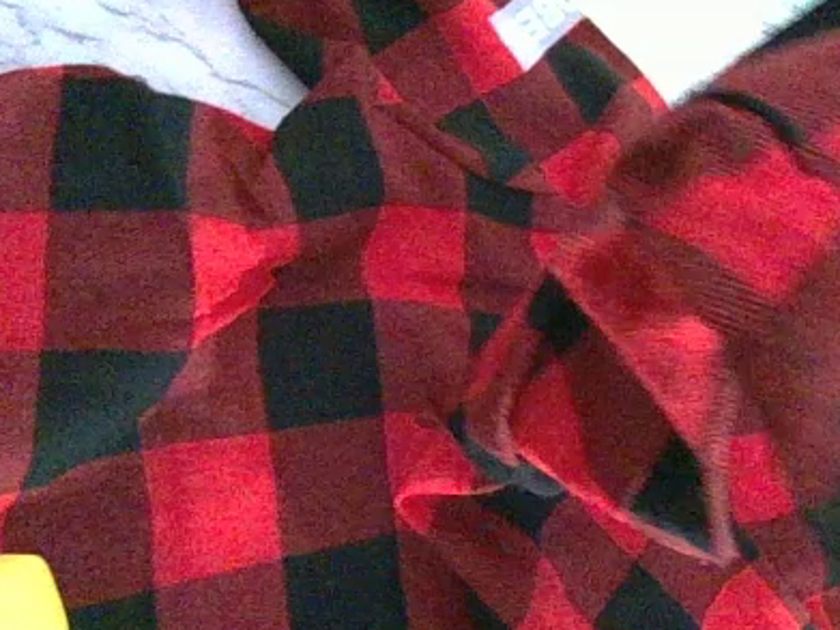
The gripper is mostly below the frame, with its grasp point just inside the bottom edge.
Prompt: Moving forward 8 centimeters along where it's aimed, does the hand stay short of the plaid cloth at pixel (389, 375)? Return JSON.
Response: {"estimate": true}

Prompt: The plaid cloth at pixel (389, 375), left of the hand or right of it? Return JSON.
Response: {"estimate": "left"}

